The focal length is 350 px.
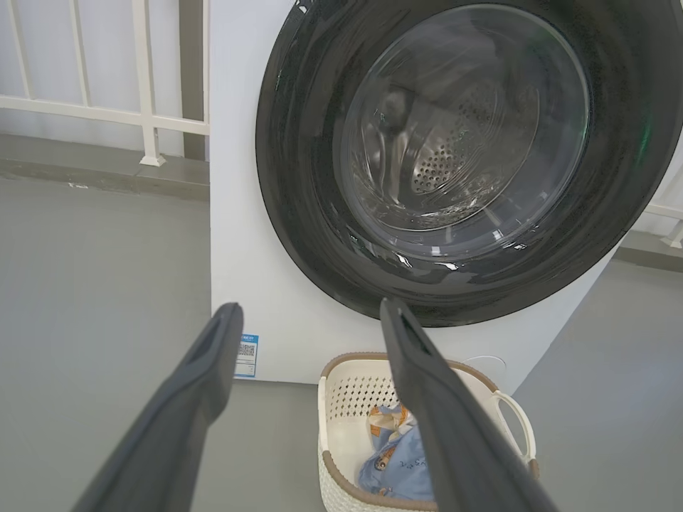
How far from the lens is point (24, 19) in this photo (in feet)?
2.975

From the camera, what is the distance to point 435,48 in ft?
1.243

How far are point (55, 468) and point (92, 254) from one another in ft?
1.772

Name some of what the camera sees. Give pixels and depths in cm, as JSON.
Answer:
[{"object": "white railing", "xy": [80, 107], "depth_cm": 106.2}, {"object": "door", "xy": [294, 142], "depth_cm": 37.4}]

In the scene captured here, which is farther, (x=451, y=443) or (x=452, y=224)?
(x=452, y=224)

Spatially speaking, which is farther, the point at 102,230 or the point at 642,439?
the point at 102,230

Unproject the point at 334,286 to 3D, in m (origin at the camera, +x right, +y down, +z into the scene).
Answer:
(-0.011, 0.042, 0.473)

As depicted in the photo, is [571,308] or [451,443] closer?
[451,443]

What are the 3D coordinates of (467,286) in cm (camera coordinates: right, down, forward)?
(17.3, 4.3, 49.9)

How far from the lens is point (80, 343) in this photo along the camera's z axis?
2.014 ft

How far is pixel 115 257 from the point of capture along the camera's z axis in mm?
841

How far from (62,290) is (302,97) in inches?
27.70

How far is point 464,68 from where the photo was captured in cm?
40.0

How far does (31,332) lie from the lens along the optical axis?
606 mm

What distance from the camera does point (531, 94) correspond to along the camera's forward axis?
0.419 m

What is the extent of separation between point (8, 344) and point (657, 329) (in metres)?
1.634

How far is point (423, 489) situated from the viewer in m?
0.472

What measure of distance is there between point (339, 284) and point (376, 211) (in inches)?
4.38
